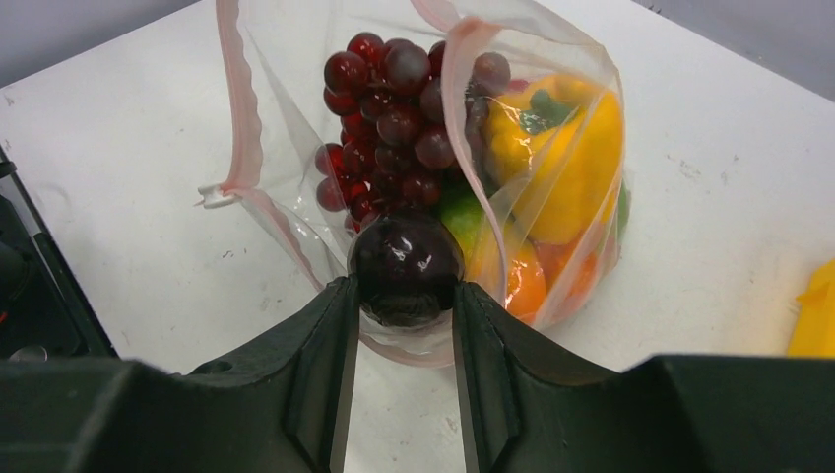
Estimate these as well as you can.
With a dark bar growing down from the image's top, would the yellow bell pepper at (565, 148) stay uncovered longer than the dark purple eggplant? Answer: No.
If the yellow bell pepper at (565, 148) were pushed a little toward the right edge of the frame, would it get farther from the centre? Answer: Yes.
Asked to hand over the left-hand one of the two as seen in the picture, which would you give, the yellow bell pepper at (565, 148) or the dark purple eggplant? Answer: The dark purple eggplant.
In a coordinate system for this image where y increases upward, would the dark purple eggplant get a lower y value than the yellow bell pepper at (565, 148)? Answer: Yes.
